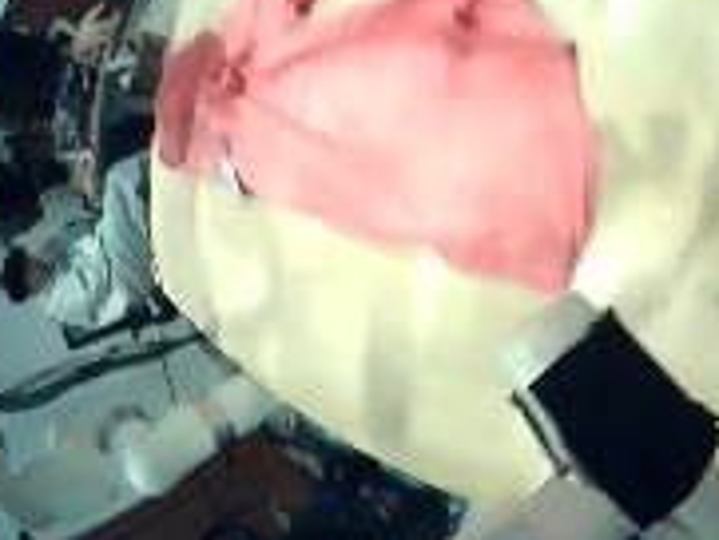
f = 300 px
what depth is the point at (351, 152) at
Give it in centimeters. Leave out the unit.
26.5
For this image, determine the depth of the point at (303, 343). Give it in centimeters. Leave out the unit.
41.6
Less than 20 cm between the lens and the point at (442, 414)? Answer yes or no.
no
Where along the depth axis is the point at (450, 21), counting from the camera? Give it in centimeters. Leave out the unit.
17.3
